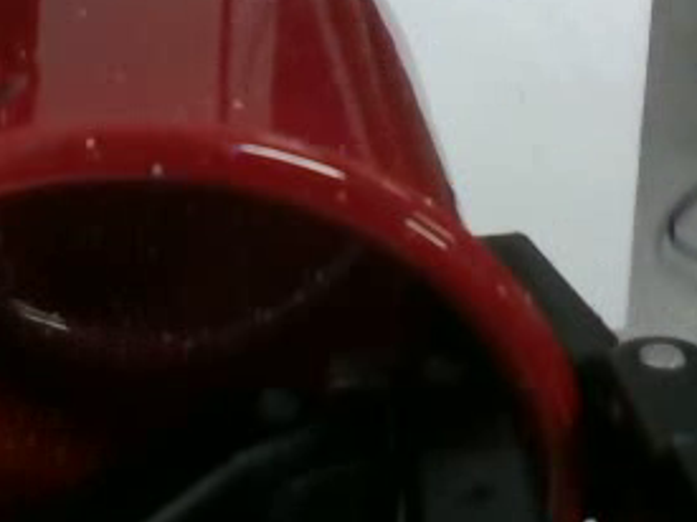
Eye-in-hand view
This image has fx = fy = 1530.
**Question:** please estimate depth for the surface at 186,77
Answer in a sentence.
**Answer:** The z-distance from the camera to the surface at 186,77 is 140mm.

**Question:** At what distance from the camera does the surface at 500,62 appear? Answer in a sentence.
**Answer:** From the lens, the surface at 500,62 is about 518mm away.

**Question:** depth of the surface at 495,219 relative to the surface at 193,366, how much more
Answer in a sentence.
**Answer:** Relative to the camera, the surface at 495,219 is deeper than the surface at 193,366 by 266mm.

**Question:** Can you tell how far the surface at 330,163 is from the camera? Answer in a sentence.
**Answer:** Seen from the camera, the surface at 330,163 lies at a depth of 134mm.

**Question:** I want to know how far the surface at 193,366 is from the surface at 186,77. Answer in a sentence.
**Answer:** The Euclidean distance from the surface at 193,366 to the surface at 186,77 measures 92mm.

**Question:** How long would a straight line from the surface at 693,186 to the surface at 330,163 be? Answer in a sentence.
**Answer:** The distance of the surface at 693,186 from the surface at 330,163 is about 1195mm.

